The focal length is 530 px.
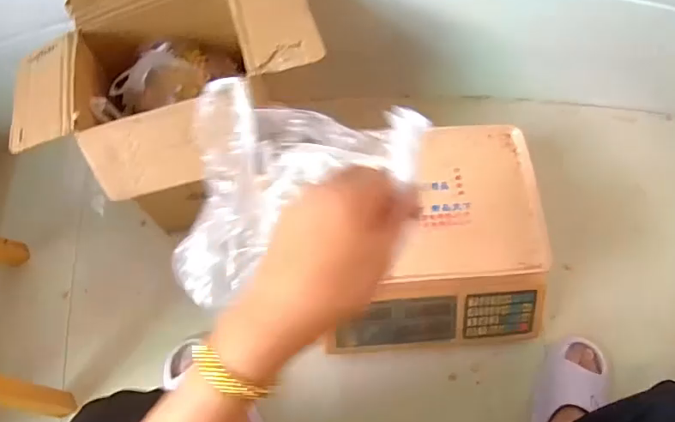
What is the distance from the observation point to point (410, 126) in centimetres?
31.5

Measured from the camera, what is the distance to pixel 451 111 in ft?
3.019

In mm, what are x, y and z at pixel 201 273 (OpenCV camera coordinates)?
(-107, 48, 407)

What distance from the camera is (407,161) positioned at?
1.029 ft

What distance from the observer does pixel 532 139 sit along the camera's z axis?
2.942 feet

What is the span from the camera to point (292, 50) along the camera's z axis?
1.951ft

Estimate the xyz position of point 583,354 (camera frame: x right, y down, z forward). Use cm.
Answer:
(37.8, 19.2, 71.9)

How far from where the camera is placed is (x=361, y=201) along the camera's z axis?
0.982ft

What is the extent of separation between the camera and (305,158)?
419mm

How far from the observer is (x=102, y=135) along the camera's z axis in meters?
0.572

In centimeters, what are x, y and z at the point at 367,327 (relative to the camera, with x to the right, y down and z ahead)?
(4.4, 16.2, 73.4)

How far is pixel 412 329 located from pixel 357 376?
0.105m

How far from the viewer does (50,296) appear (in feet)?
2.755
